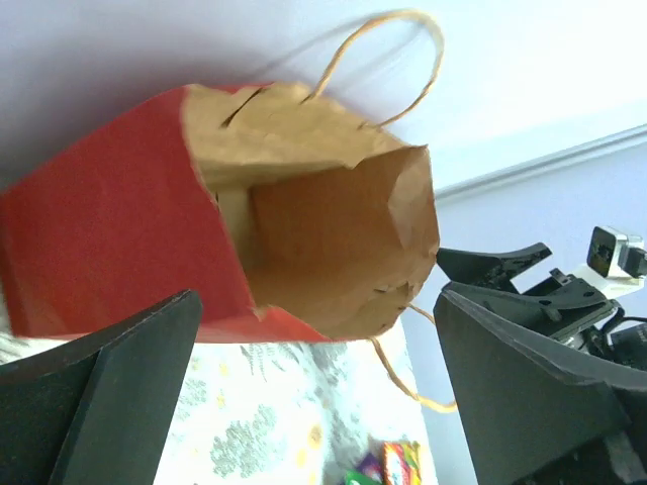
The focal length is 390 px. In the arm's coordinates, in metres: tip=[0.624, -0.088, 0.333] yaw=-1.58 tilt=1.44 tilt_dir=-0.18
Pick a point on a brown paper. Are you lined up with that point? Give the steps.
Brown paper: pixel (325, 197)
Spot straight below the gripper: (17, 378)
Gap right in the image ≈ 0.190 m
Gap up in the image ≈ 0.211 m
Image right, in the arm's axes = (cos(yaw), sin(yaw)) = (cos(-1.58), sin(-1.58)) = (-0.009, -1.000)
Image up, in the arm's axes = (-sin(yaw), cos(yaw)) = (1.000, -0.009)
Move = gap right * image right + gap up * image up = 0.190 * (-0.009, -1.000) + 0.211 * (1.000, -0.009) = (0.209, -0.192) m
Goal = tip + move = (0.624, -0.088) + (0.209, -0.192) = (0.833, -0.280) m
Distance to move = sqrt(0.209^2 + (-0.192)^2) = 0.284 m
Lined up (within 0.02 m)? 0.284 >= 0.02, so no
